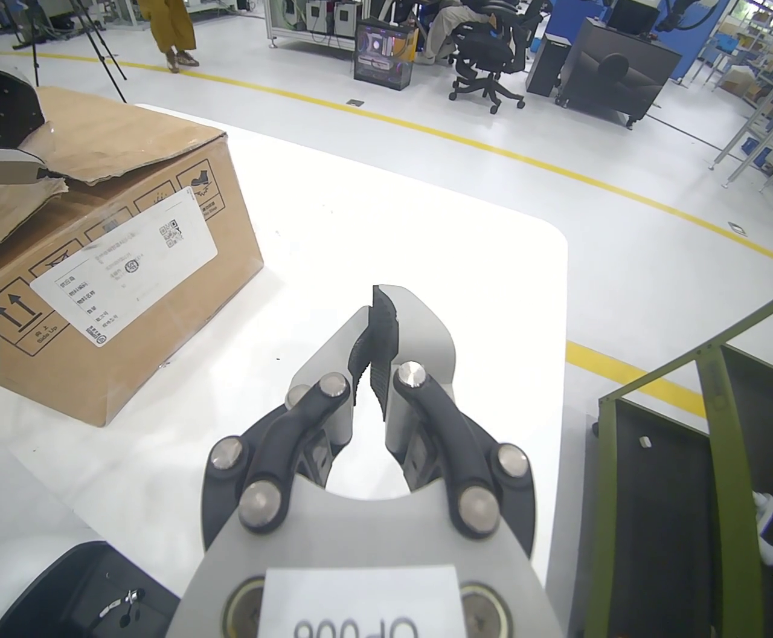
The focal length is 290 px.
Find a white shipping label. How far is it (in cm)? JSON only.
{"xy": [123, 272], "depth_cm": 21.6}
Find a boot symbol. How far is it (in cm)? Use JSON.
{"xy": [200, 180], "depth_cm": 24.4}
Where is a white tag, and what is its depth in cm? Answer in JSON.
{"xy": [360, 599], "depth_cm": 4.4}
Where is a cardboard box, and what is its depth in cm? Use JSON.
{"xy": [234, 241], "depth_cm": 30.8}
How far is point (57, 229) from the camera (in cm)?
17.0
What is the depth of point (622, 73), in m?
2.32
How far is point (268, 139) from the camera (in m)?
0.56
